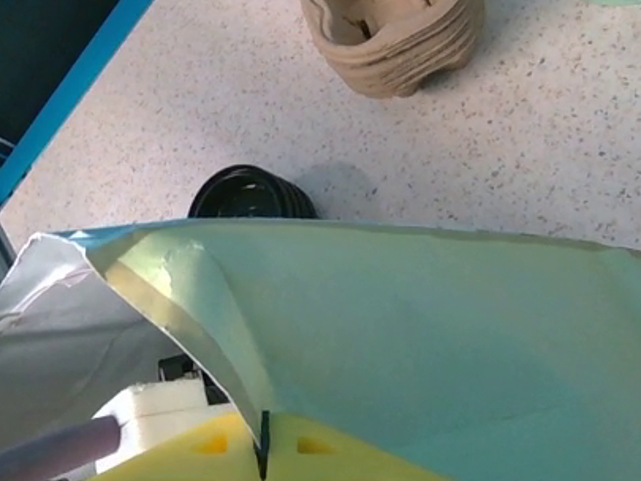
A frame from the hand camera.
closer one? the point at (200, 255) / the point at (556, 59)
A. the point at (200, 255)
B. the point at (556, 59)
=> A.
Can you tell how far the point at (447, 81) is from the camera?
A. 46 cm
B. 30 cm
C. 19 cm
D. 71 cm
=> A.
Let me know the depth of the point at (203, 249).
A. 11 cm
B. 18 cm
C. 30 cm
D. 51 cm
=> A.
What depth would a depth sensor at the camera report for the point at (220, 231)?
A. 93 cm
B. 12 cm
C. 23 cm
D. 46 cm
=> B.
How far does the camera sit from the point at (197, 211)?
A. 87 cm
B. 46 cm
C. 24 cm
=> B.
